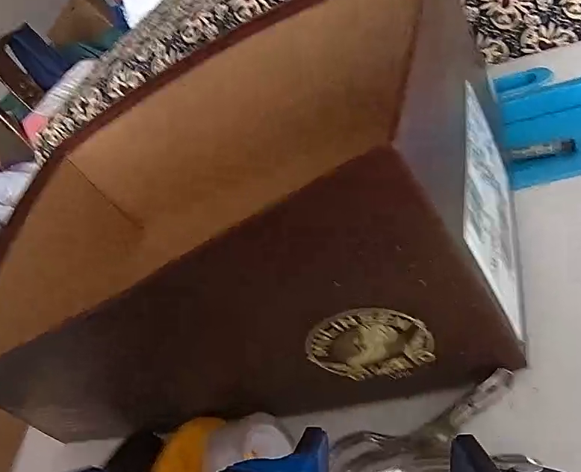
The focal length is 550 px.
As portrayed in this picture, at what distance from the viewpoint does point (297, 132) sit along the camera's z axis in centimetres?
37.3

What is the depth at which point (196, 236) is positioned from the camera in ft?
1.32

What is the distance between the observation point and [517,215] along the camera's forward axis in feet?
0.83

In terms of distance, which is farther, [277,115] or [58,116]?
[58,116]

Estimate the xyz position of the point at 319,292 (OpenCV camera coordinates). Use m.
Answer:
(0.008, 0.016, 0.163)

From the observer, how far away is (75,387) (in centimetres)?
24.0

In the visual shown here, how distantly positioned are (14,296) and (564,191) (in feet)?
1.08

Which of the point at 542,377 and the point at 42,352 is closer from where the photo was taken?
the point at 542,377

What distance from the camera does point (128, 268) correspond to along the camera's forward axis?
42.3cm

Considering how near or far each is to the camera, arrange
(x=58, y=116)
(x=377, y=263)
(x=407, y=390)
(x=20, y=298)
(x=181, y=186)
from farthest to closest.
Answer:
(x=58, y=116)
(x=181, y=186)
(x=20, y=298)
(x=407, y=390)
(x=377, y=263)

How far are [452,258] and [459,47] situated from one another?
0.13 m

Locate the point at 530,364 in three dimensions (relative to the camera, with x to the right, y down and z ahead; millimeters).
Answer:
(91, 48, 195)

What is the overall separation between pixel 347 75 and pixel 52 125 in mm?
304

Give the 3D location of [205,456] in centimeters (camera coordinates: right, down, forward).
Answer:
(-3.8, 9.0, 21.9)

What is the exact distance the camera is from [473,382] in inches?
7.78

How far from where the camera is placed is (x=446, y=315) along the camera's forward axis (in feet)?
0.55

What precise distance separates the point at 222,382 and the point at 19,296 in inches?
7.65

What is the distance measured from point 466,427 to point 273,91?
24.3 cm

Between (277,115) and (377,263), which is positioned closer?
(377,263)

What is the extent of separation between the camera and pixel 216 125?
0.38 m

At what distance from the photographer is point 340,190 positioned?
13.6cm

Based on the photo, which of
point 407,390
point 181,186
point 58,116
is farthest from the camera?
point 58,116

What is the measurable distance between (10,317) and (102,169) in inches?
5.56
